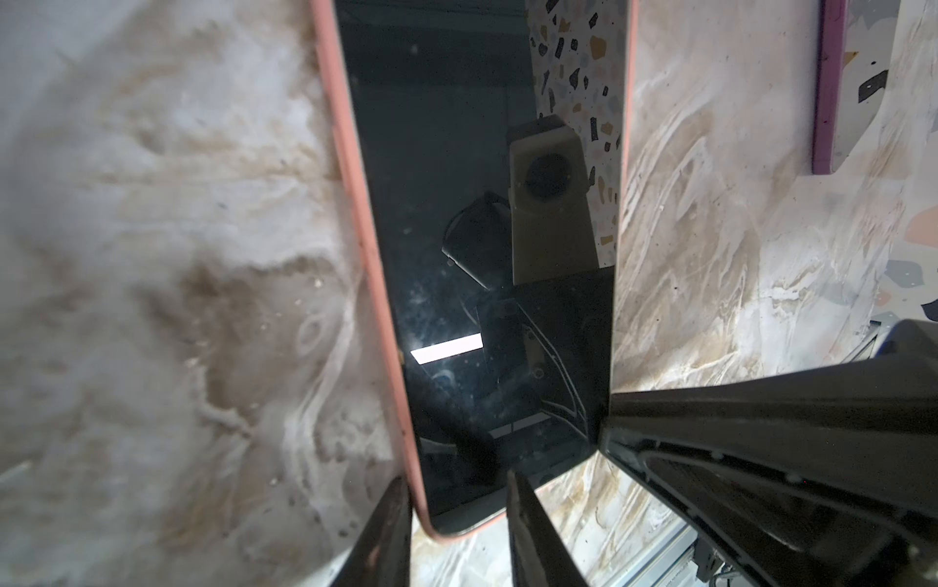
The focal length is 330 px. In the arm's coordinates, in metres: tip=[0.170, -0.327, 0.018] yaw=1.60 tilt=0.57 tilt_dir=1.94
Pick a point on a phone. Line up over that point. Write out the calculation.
Phone: pixel (477, 94)
Going straight down, the gripper lands at: (456, 496)
Offset right in the image: about 0.008 m
Offset up in the image: about 0.098 m
Image right, in the arm's axes = (cos(yaw), sin(yaw)) = (cos(1.60), sin(1.60)) = (-0.029, 1.000)
Image up, in the arm's axes = (-sin(yaw), cos(yaw)) = (-1.000, -0.029)
Move = offset right * image right + offset up * image up = 0.008 * (-0.029, 1.000) + 0.098 * (-1.000, -0.029) = (-0.098, 0.005) m
New position = tip + move = (0.170, -0.327) + (-0.098, 0.005) = (0.072, -0.322) m
Distance to move = sqrt((-0.098)^2 + 0.005^2) = 0.098 m
Lined up already (within 0.02 m)? 0.098 >= 0.02, so no
